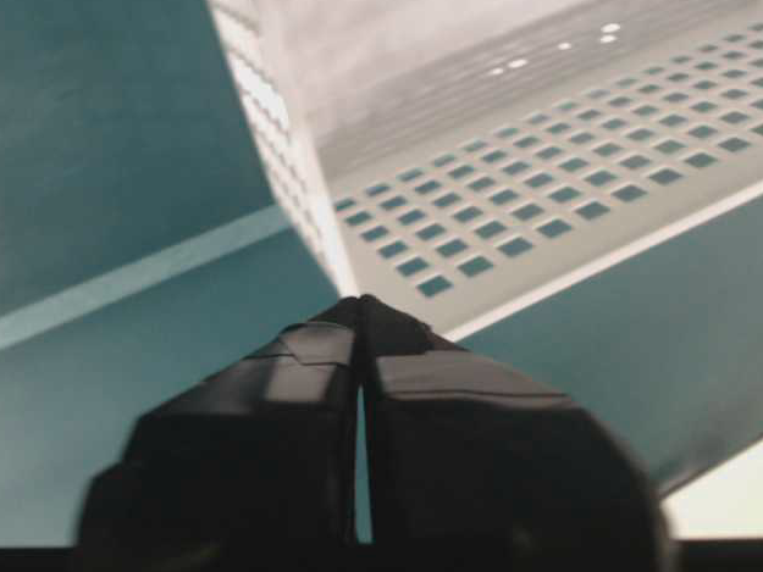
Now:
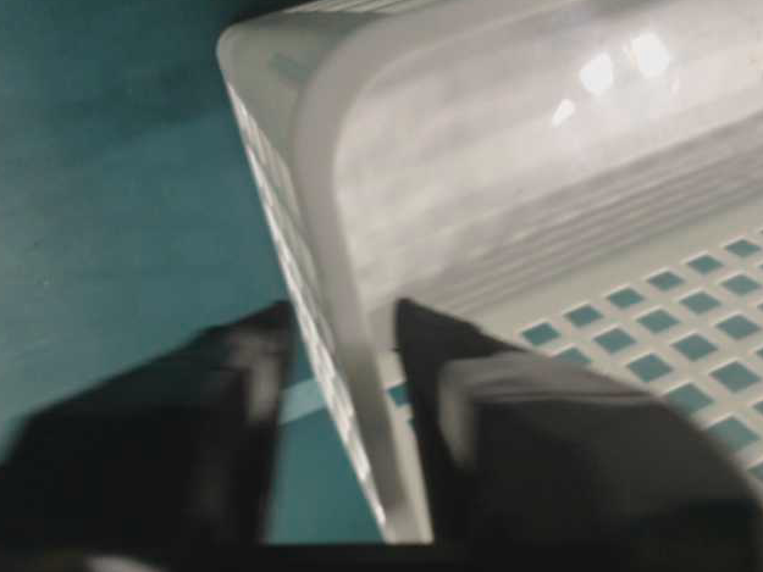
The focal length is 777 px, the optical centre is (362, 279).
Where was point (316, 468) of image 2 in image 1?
[279, 291]
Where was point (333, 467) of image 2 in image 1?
[292, 290]
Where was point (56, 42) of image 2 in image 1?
out of view
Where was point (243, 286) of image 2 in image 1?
[213, 139]
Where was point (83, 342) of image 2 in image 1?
[100, 182]
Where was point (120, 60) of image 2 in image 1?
out of view
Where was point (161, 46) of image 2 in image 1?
out of view
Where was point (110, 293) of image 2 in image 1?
[118, 144]
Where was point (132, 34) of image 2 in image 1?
out of view
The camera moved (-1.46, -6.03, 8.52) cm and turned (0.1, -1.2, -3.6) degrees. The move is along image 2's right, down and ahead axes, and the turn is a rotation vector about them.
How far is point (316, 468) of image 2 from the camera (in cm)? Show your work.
Same point in image 1: (279, 291)
Lens distortion: small
With the camera's turn undone = (279, 291) rotated by (-0.1, 1.2, 3.6) degrees = (295, 288)
Shift in y = 288 - 468 = -180 px
Pixels from centre = 288 - 279 = 9 px
Depth = (focal length * move down - pixels from centre * move ahead) / shift = (777 * (-6.03) - 9 * 8.52) / (-180) = (-4685.31 - 76.68) / (-180) = -4761.99 / (-180) = 26.5 cm
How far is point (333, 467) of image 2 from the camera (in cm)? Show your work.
Same point in image 1: (292, 290)
Lens distortion: small
With the camera's turn undone = (292, 290) rotated by (-0.1, 1.2, 3.6) degrees = (308, 287)
Shift in y = 287 - 467 = -180 px
Pixels from centre = 287 - 279 = 8 px
Depth = (focal length * move down - pixels from centre * move ahead) / shift = (777 * (-6.03) - 8 * 8.52) / (-180) = (-4685.31 - 68.16) / (-180) = -4753.47 / (-180) = 26.4 cm
